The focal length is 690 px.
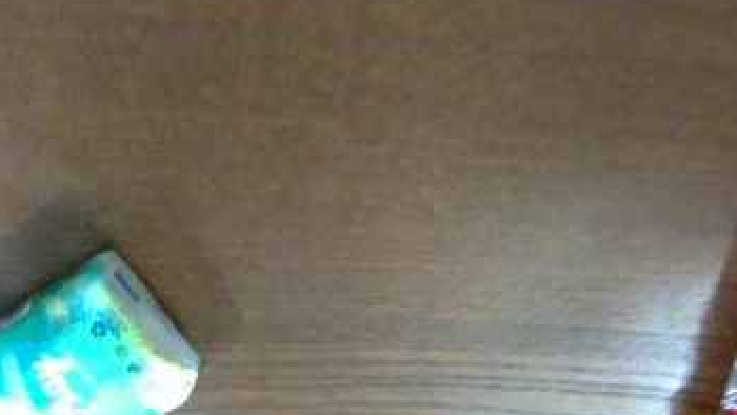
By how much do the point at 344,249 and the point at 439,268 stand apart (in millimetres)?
32

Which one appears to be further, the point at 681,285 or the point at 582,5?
the point at 681,285

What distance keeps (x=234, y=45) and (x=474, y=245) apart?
9.9 centimetres

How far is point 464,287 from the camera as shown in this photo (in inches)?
9.09

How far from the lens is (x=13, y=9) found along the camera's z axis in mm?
199

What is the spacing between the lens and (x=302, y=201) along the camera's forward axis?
0.722ft

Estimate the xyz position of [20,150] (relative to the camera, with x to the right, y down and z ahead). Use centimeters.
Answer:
(-11.2, -1.8, 21.1)

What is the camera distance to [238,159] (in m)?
0.215

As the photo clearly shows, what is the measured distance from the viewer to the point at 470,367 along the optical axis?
239 mm

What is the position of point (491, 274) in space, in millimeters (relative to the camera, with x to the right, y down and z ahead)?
(40, 23, 230)

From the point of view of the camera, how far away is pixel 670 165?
22.3cm

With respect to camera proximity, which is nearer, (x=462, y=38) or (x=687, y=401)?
(x=462, y=38)

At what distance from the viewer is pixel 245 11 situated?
0.668 ft

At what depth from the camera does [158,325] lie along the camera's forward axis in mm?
217

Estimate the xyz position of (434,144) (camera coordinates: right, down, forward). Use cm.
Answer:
(2.0, -1.9, 21.7)

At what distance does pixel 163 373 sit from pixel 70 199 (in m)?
0.065

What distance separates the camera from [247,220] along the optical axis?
22.1 cm

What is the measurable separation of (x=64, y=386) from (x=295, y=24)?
13.2 cm

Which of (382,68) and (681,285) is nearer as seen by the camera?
(382,68)

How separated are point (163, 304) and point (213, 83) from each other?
0.077 m

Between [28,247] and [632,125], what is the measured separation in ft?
0.650
